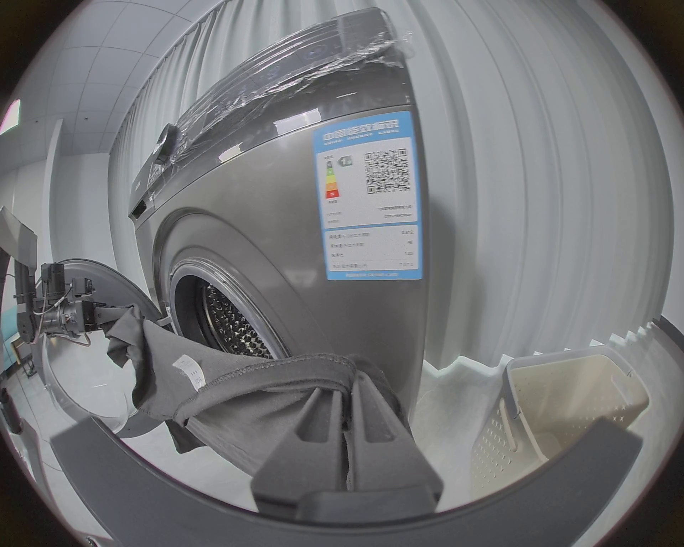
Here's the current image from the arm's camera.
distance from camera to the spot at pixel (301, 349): 18.5 centimeters
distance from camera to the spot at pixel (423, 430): 47.2 centimeters
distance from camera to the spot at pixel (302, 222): 13.3 centimeters
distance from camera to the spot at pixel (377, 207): 11.3 centimeters
